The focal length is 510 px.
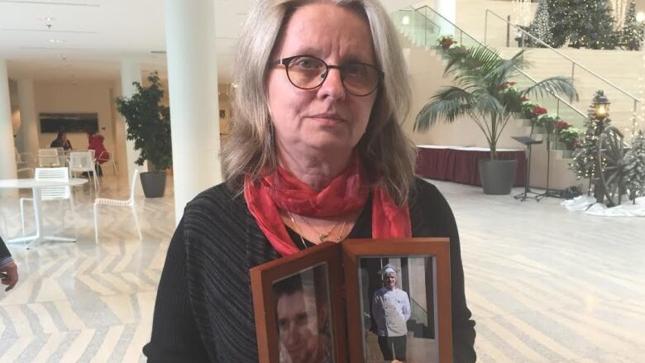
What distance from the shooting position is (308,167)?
37.5 inches

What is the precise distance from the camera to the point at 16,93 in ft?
65.7

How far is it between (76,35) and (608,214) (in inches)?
350

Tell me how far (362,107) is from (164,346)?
58cm

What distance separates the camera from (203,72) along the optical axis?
462 centimetres

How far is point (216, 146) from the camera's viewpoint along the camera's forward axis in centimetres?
482

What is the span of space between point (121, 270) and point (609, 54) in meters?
14.0

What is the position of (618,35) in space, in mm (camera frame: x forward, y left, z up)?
(15750, -9162, 4498)

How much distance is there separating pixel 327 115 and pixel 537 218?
23.3 feet

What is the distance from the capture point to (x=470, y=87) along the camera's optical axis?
1004 cm

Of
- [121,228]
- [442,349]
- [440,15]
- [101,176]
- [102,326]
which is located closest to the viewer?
[442,349]

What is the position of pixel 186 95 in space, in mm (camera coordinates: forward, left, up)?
(4598, 1227, 776)

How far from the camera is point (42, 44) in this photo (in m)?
9.66

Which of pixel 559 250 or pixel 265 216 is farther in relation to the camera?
pixel 559 250

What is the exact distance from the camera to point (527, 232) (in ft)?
20.5

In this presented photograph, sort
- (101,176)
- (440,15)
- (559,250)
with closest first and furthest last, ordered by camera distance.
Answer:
(559,250), (440,15), (101,176)

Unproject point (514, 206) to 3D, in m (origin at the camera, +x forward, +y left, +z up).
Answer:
(8.34, -3.15, -0.41)

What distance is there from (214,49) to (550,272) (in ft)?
12.1

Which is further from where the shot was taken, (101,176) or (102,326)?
(101,176)

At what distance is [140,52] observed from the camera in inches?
433

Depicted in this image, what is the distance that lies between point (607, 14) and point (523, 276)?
14.3 metres

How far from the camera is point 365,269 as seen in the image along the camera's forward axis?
77 cm

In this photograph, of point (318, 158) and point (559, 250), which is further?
point (559, 250)
